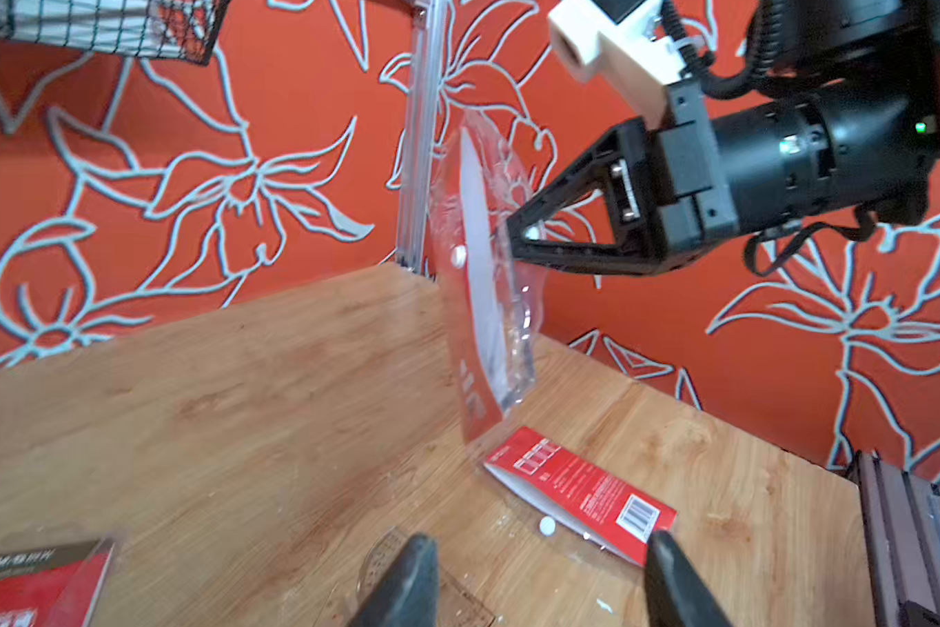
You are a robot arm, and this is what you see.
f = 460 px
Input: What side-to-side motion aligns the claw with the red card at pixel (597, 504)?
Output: 49 millimetres to the right
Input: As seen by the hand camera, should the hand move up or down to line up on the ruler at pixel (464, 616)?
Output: down
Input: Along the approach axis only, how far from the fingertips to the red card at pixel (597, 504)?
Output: 208 millimetres
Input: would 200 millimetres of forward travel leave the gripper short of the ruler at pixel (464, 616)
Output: no
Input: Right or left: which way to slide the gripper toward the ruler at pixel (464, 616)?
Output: left
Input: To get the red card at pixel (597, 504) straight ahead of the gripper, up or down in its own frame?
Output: down
